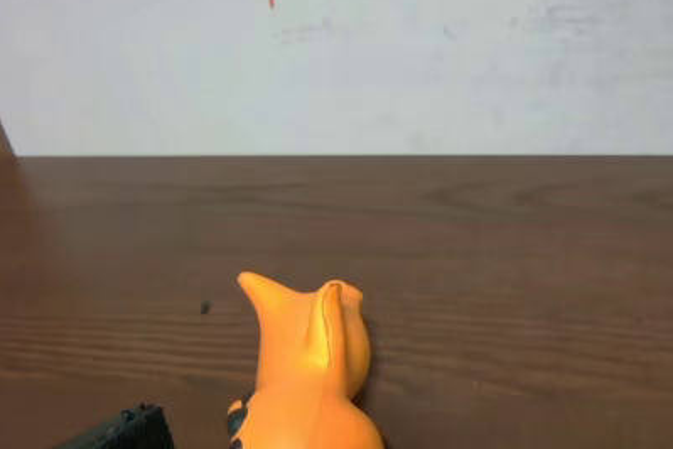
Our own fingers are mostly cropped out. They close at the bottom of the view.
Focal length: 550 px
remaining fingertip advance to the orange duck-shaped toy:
3.6 inches.
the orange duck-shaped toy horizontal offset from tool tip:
1.8 inches to the left.
